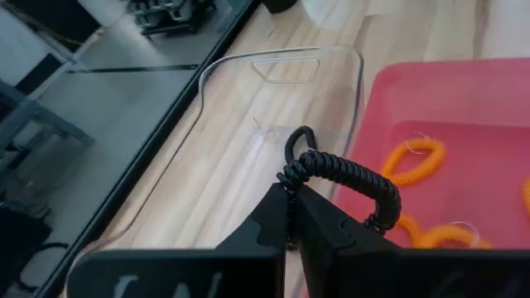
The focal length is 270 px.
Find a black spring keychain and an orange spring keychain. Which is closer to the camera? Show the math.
Black spring keychain: at (317, 164), depth ≈ 9.9 cm
Orange spring keychain: at (409, 177), depth ≈ 23.7 cm
Depths: 9.9 < 23.7
Closer: black spring keychain
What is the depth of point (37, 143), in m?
2.612
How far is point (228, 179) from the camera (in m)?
0.332
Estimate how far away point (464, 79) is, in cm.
21.3
